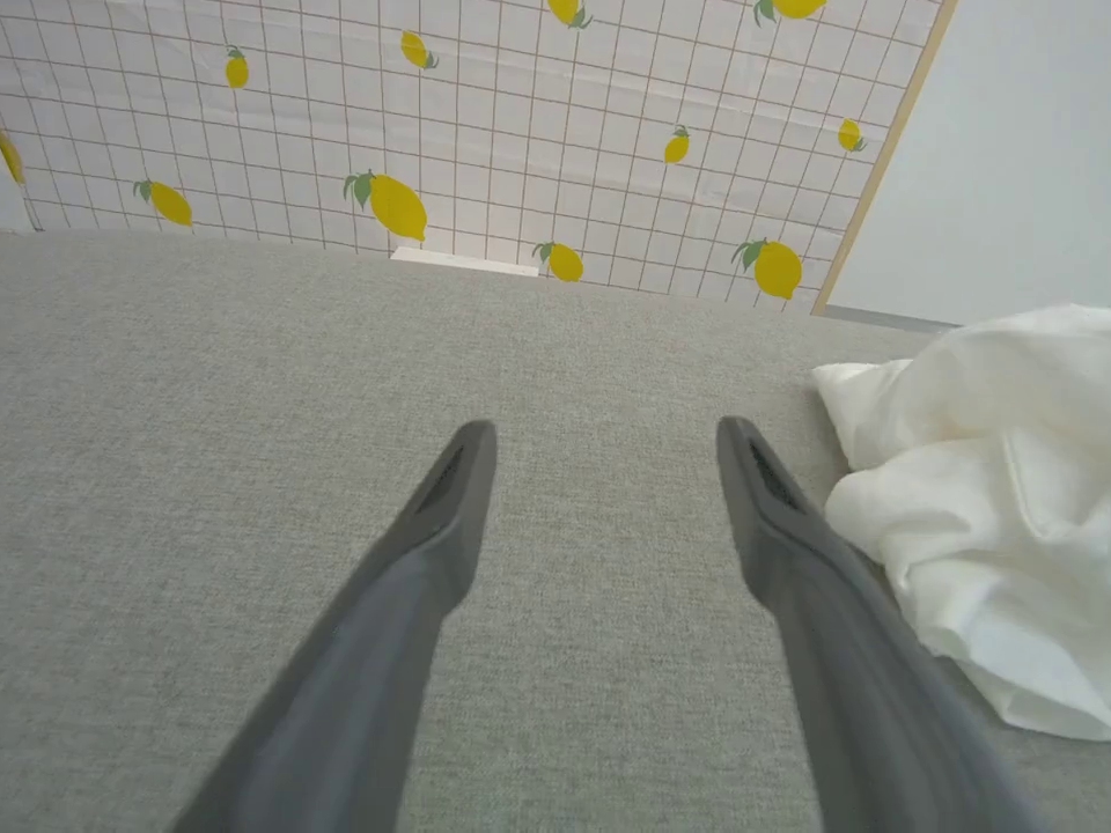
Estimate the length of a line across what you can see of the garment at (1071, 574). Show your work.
True span ≈ 13.5 cm
Endpoints: (1071, 307), (1071, 736)
Span in the image = 736 - 307 = 429 px
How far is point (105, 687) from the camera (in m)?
0.137
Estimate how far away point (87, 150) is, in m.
0.764
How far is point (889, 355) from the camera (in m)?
0.357
